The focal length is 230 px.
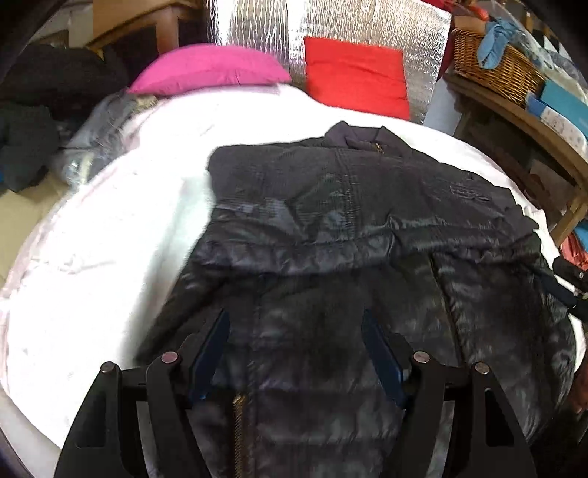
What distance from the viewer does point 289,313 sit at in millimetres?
160

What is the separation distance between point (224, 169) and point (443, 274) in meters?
0.257

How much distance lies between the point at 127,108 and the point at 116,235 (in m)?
0.399

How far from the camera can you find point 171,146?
0.412 m

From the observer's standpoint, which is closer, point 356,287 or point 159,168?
point 356,287

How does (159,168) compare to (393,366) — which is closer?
(393,366)

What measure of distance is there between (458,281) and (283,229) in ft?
0.587

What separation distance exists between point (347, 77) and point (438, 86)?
50.2 cm

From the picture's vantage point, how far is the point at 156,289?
0.188m

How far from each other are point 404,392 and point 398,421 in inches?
3.58

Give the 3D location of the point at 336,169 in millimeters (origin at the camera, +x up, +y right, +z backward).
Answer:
(76, 46, -235)

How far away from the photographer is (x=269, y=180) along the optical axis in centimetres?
22.1

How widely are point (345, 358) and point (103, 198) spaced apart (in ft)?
1.397

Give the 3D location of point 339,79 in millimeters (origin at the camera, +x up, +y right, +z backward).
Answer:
(543, 153, -623)

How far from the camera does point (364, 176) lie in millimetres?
231

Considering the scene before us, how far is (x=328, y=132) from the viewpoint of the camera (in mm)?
369

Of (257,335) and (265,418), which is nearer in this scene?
(265,418)

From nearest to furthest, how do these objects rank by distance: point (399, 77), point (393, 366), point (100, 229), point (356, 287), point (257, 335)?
point (393, 366)
point (257, 335)
point (356, 287)
point (100, 229)
point (399, 77)

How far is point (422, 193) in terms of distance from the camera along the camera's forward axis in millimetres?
229

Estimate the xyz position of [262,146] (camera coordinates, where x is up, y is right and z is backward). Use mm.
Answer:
(118, -39, -271)

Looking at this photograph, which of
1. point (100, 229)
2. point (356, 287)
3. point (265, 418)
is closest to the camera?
point (265, 418)

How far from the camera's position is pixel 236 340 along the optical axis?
0.141 m

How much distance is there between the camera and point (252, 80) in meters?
0.429
